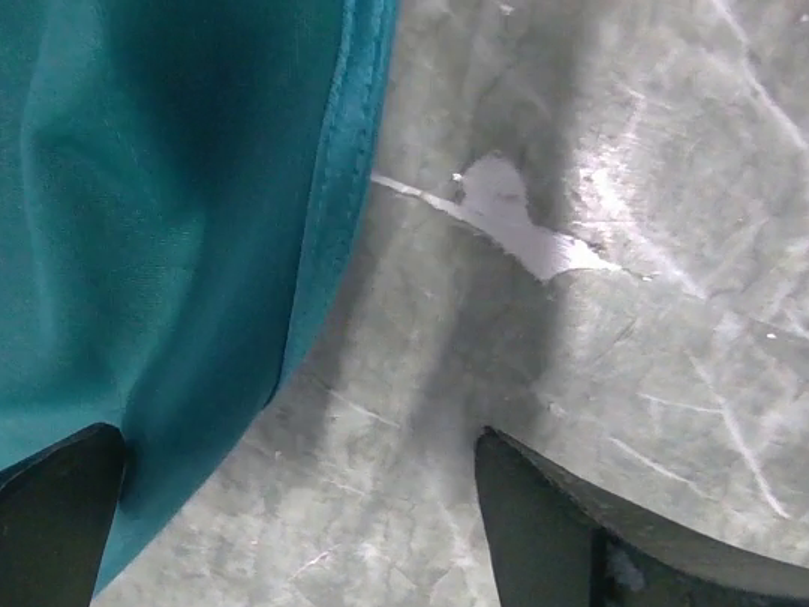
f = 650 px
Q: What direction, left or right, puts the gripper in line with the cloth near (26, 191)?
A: Left.
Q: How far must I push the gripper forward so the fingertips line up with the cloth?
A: 0.029 m.
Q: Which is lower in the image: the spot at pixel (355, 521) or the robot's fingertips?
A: The spot at pixel (355, 521).
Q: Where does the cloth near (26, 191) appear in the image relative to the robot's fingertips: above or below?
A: Above.
